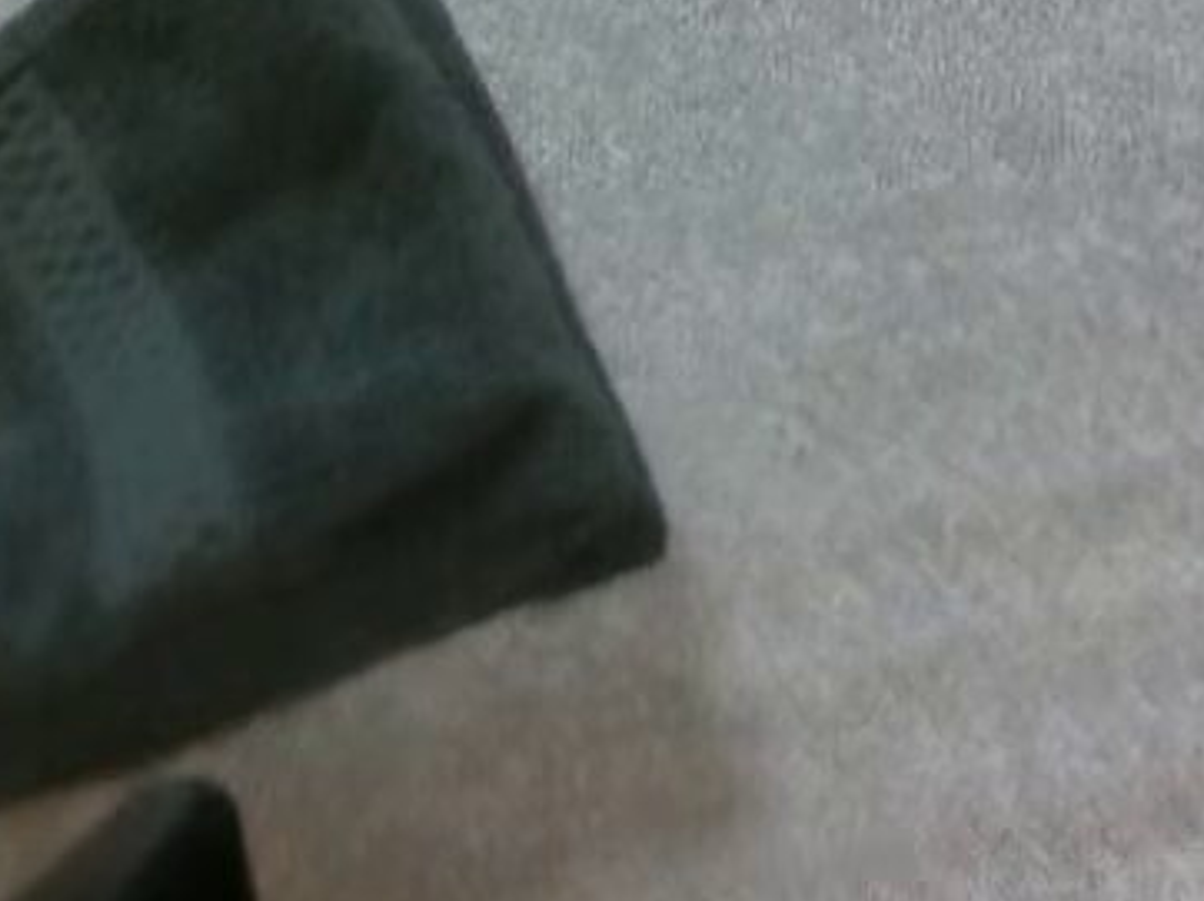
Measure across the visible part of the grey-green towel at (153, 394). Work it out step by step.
Real size: about 13.7 cm
Opposite edges: (9, 23), (271, 699)
Size in the image = sqrt((271 - 9)^2 + (699 - 23)^2) = 725 px
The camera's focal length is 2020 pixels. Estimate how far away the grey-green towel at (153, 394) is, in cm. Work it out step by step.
Depth = focal length * real size / size in the image = 2020 * 13.7 / 725 = 38.2 cm
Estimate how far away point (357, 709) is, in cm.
37.9
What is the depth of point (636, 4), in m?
0.426
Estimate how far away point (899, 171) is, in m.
0.409
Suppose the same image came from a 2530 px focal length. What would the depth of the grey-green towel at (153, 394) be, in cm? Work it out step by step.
Depth = focal length * real size / size in the image = 2530 * 13.7 / 725 = 47.8 cm
